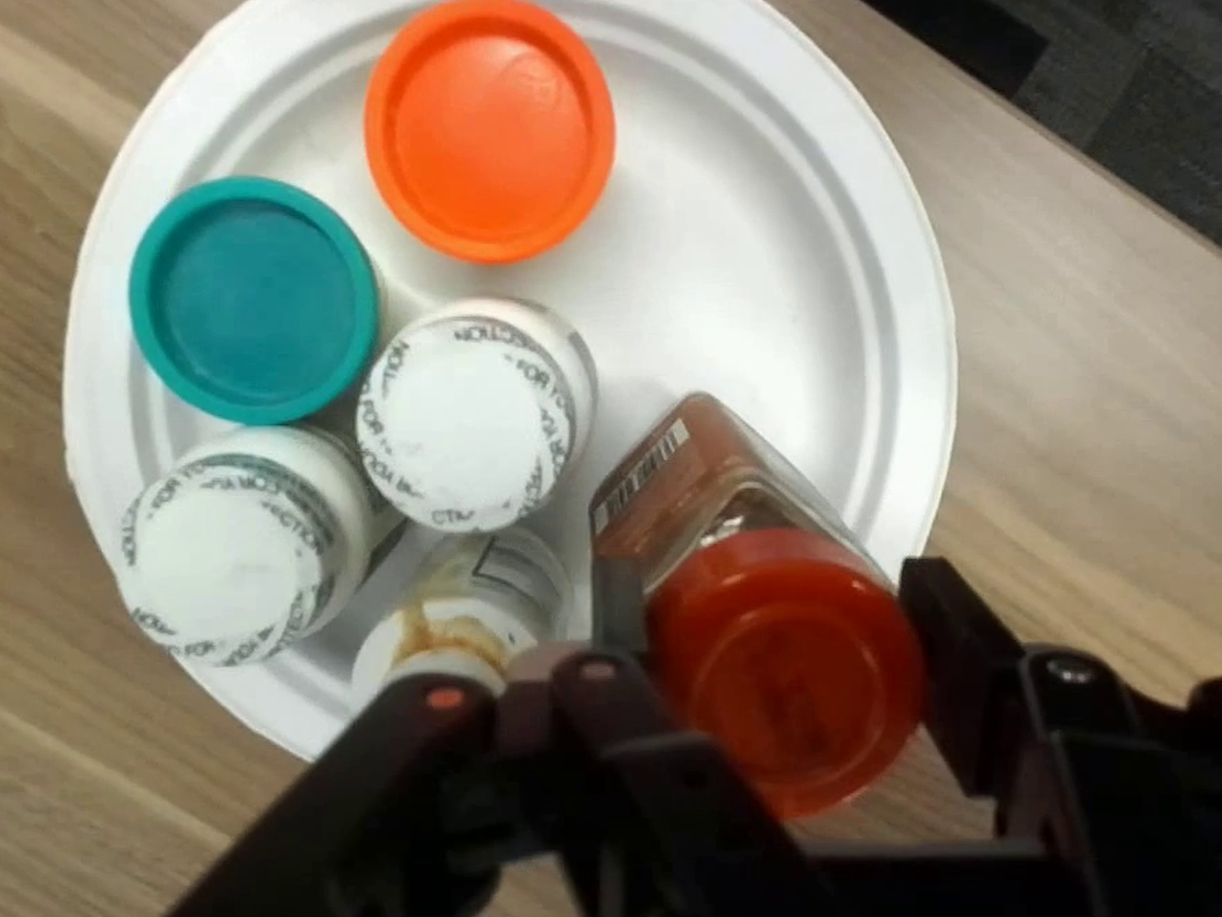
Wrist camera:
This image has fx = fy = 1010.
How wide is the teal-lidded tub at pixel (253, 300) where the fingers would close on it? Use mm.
51 mm
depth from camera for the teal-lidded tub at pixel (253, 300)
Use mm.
210 mm
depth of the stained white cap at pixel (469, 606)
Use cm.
20.2 cm
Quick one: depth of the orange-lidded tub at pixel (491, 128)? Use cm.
20.0 cm
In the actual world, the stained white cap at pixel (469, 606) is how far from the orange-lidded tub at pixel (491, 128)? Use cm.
9.5 cm
